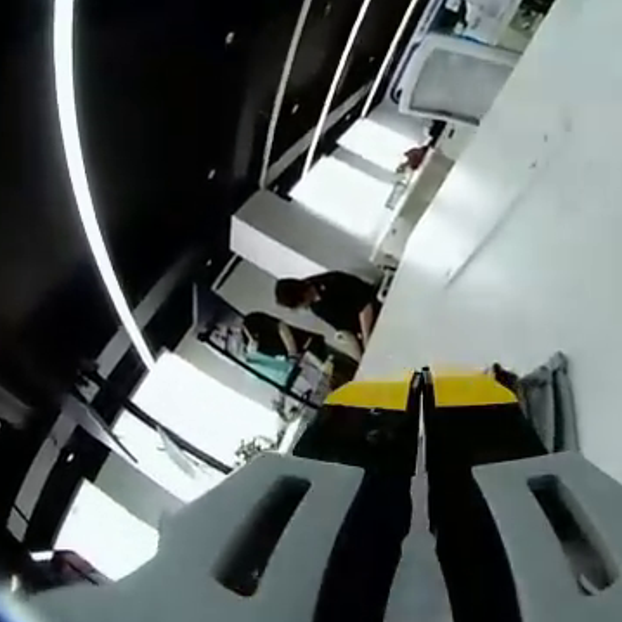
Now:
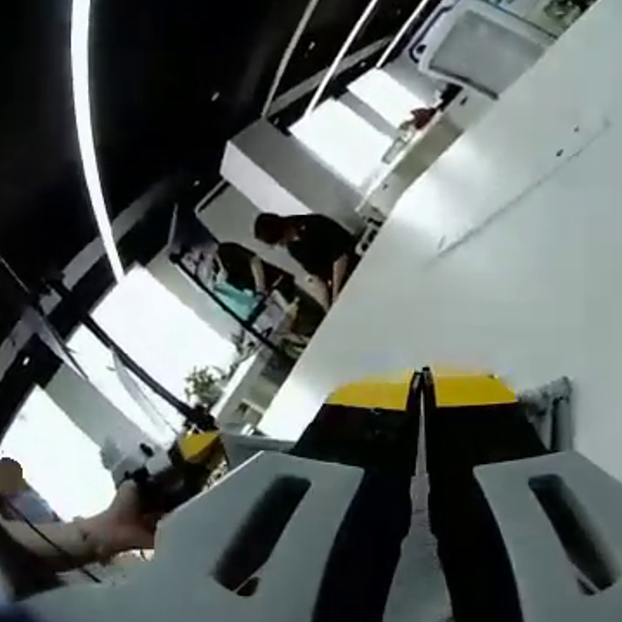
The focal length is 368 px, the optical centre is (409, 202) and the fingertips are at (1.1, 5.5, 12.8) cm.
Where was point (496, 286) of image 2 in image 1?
[504, 300]
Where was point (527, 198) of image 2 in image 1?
[516, 212]
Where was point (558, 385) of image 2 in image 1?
[554, 360]
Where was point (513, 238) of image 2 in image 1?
[511, 252]
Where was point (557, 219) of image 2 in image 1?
[545, 227]
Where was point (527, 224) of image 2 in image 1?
[521, 237]
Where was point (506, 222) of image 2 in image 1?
[503, 239]
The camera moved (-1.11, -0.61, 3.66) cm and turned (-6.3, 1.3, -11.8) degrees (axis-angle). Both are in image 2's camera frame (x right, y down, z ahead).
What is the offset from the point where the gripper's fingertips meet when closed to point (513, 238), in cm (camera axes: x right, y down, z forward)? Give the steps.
Same point in image 1: (511, 252)
Lens distortion: too large to triangulate
Depth ≈ 31.3 cm
Right of the camera ≈ 9.1 cm
Down from the camera ≈ 3.2 cm
Offset = (right, down, depth) - fingertips = (9.1, 3.2, 31.3) - (1.1, 5.5, 12.8) = (8.0, -2.3, 18.5) cm
Is that point where the fingertips would close? no
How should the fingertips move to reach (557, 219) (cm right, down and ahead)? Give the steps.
Same point in image 1: (545, 227)
Lens distortion: too large to triangulate
Depth ≈ 26.9 cm
Right of the camera ≈ 11.4 cm
Down from the camera ≈ 1.3 cm
Offset = (right, down, depth) - fingertips = (11.4, 1.3, 26.9) - (1.1, 5.5, 12.8) = (10.3, -4.2, 14.1) cm
Is that point where the fingertips would close? no
